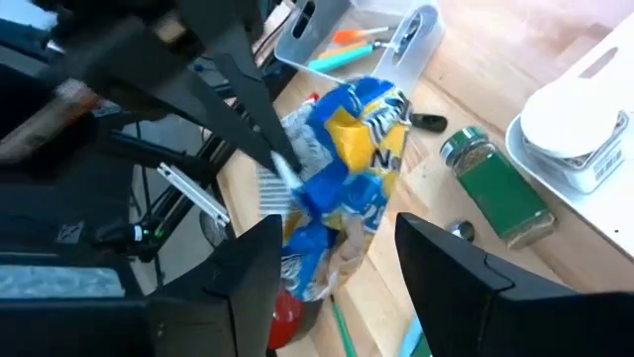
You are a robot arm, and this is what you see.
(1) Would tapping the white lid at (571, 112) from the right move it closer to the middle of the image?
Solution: Yes.
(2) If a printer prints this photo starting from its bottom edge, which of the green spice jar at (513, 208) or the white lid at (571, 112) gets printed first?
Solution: The green spice jar.
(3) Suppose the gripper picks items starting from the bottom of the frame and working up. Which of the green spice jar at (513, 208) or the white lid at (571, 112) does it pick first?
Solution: The green spice jar.
